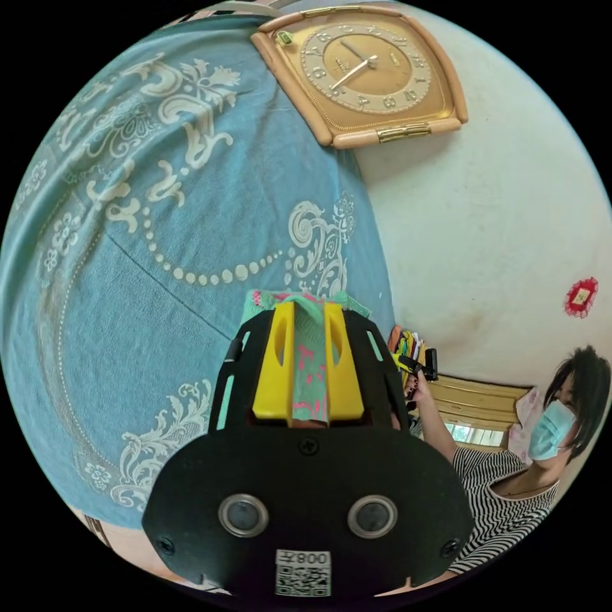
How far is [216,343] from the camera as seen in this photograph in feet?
0.900

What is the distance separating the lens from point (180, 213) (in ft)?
0.624

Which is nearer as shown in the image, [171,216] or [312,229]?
[171,216]

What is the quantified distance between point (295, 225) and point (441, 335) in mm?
1559

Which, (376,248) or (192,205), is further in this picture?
(376,248)

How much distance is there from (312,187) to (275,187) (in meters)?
0.128

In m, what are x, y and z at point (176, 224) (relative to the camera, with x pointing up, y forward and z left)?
(0.120, 0.191, 0.183)

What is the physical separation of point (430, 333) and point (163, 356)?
1730 mm

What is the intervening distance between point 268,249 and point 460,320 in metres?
1.400

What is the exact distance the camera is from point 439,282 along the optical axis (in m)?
0.869

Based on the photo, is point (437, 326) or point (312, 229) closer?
point (312, 229)

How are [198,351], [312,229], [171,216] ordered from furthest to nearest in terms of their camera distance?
[312,229] > [198,351] > [171,216]

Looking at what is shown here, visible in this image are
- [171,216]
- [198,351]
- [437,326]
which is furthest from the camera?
[437,326]

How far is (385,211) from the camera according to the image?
2.267 feet

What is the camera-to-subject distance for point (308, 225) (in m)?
0.407

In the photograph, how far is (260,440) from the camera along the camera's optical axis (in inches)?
1.91

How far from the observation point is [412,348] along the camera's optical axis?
124.5 centimetres

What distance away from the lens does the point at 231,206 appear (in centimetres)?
25.0

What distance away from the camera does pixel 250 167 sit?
253 millimetres

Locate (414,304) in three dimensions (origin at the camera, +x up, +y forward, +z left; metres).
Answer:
(0.051, 1.133, -0.753)

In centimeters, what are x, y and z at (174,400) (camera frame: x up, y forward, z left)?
(-14.3, 21.8, 21.4)

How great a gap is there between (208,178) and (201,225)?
0.262 ft

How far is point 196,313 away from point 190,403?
0.155 metres
